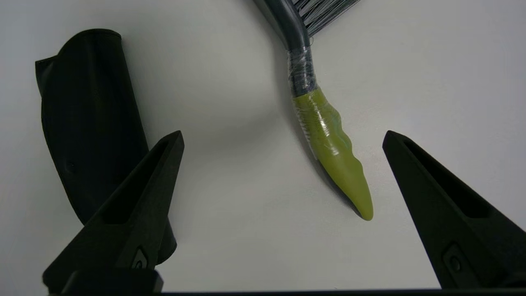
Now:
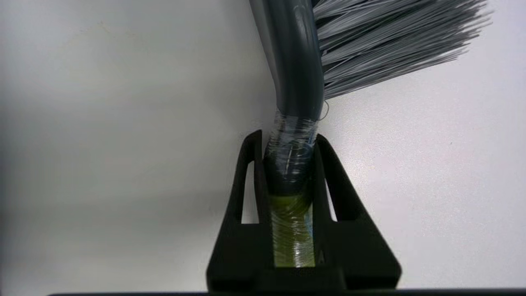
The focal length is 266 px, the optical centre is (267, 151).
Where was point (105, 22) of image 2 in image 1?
[180, 41]
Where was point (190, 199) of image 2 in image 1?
[254, 128]
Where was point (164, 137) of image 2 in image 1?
[229, 94]
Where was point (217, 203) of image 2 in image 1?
[271, 125]
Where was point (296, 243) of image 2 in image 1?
[320, 119]
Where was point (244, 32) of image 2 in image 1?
[255, 18]
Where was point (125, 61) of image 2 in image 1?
[196, 59]
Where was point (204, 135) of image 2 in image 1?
[251, 86]
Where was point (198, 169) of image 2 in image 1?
[254, 108]
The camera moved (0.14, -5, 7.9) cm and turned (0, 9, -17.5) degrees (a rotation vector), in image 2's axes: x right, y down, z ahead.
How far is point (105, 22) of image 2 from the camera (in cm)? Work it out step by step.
Match in image 1: (180, 41)
Lens distortion: small
Corrected for the turn = (180, 41) rotated by (0, -9, 17.5) degrees = (172, 6)
Disparity in x = 172 - 105 = 67 px
Pixels from centre = 172 - 267 = -95 px
Depth = (focal length · move right - pixels from centre · move ahead) / disparity = (266 · 0.14 - (-95) · 7.9) / 67 = (37.24 - (-750.5)) / 67 = 787.74 / 67 = 11.8 cm
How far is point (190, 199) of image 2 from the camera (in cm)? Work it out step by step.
Match in image 1: (254, 128)
Lens distortion: small
Corrected for the turn = (254, 128) rotated by (0, -9, 17.5) degrees = (220, 118)
Disparity in y = 118 - 199 = -81 px
Pixels from centre = 118 - 151 = -33 px
Depth = (focal length · move down - pixels from centre · move ahead) / disparity = (266 · (-5) - (-33) · 7.9) / (-81) = (-1330 - (-260.7)) / (-81) = -1069.3 / (-81) = 13.2 cm
